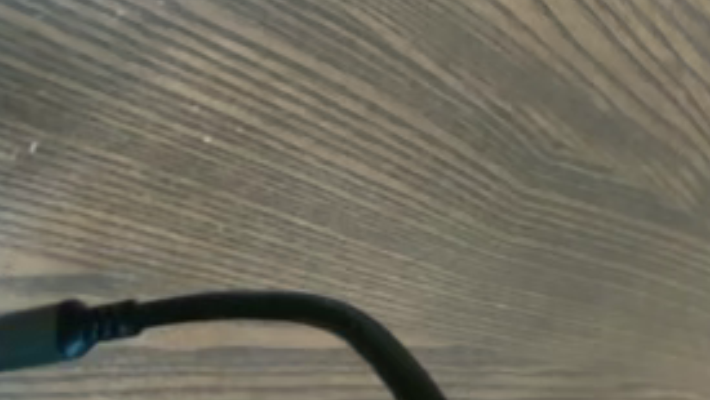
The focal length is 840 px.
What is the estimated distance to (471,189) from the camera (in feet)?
0.942

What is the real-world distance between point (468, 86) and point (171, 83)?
9.4 cm

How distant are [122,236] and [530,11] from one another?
13.7 centimetres

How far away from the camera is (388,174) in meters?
0.263

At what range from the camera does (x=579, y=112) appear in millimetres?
293

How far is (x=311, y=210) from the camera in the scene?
0.255 metres

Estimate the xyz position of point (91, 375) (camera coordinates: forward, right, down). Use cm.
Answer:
(24.8, -7.5, 5.1)

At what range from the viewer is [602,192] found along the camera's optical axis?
12.90 inches

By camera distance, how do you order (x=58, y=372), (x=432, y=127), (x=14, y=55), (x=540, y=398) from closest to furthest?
(x=14, y=55) < (x=58, y=372) < (x=432, y=127) < (x=540, y=398)

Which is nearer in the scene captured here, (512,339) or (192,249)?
(192,249)

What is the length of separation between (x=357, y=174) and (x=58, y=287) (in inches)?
3.53

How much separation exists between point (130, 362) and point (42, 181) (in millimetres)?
69

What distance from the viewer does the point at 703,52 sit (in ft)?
1.019

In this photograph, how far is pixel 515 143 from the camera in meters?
0.285

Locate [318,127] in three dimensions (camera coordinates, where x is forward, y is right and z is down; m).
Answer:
(0.240, -0.010, -0.020)

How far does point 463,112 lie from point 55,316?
0.132 m

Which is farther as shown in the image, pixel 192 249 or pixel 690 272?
pixel 690 272

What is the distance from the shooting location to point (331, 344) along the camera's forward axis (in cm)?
29.4

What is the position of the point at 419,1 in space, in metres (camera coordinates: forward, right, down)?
(0.234, 0.018, -0.055)

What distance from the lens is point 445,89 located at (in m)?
0.256

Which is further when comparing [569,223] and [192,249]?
[569,223]

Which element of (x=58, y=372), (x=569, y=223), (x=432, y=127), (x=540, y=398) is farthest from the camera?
(x=540, y=398)

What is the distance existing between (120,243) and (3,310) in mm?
33
